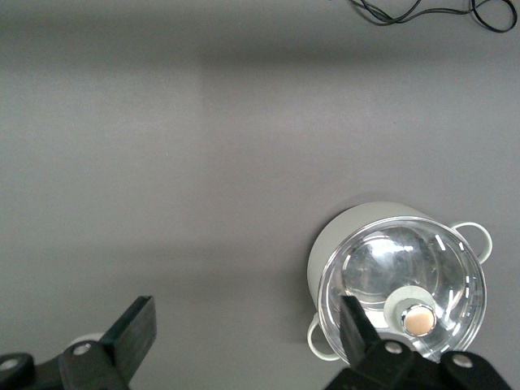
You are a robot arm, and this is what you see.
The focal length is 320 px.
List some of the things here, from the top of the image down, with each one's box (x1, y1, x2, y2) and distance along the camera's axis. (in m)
white pot: [307, 202, 492, 361], 0.479 m
glass pot lid: [318, 217, 486, 362], 0.521 m

